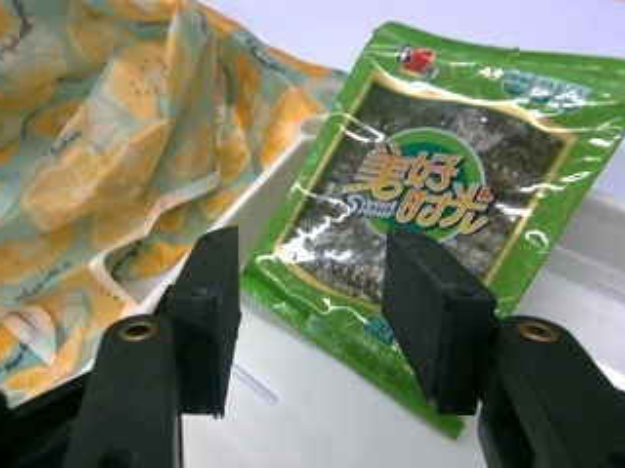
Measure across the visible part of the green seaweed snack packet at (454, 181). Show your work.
Real size: about 10.5 cm
Opposite edges: (335, 106), (553, 243)
Apparent size = sqrt((553 - 335)^2 + (243 - 106)^2) = 257 px
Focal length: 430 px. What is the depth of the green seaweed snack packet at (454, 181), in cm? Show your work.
Depth = focal length * real size / apparent size = 430 * 10.5 / 257 = 17.6 cm
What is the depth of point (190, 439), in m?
0.176
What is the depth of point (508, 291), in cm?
15.1
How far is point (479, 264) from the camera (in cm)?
15.8
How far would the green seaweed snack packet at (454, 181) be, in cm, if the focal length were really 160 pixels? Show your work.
Depth = focal length * real size / apparent size = 160 * 10.5 / 257 = 6.5 cm
